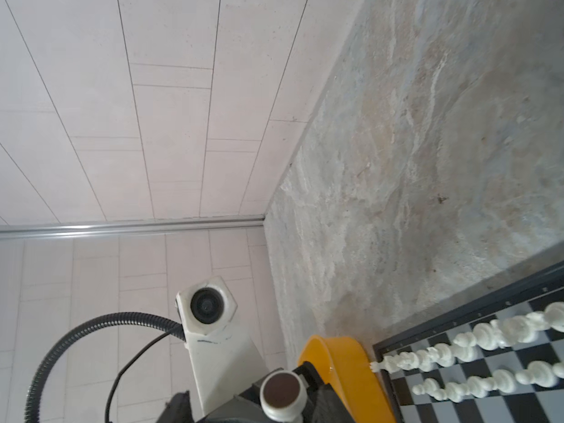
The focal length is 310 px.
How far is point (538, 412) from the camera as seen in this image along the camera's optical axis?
0.23 meters

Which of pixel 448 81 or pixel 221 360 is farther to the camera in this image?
pixel 448 81

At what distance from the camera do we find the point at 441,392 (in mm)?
283

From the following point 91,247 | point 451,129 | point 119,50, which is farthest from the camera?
point 91,247

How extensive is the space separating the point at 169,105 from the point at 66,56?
0.16 meters

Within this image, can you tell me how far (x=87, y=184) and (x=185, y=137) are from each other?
26.7 cm

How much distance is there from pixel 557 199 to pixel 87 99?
604mm

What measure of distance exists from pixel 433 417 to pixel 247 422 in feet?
0.92

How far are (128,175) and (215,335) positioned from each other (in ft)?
1.96

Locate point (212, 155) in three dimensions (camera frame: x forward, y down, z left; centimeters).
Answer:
(69.8, -11.6, 16.5)

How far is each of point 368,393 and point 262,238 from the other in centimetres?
63.1

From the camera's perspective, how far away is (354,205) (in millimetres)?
487

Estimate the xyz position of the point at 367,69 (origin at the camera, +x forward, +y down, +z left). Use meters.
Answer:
(0.453, -0.183, -0.115)

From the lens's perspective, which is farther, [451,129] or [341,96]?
[341,96]

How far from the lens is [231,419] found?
13.3cm

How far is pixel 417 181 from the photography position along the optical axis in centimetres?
36.7

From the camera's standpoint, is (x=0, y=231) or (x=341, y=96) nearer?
(x=341, y=96)

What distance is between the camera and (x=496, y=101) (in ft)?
0.94

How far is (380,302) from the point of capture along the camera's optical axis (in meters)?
0.43

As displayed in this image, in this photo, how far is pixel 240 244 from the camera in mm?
961

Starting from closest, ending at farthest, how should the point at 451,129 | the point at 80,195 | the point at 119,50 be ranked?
the point at 451,129
the point at 119,50
the point at 80,195

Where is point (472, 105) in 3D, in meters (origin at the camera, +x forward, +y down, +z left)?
(0.305, -0.089, -0.172)

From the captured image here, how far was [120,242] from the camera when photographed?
84.4 cm
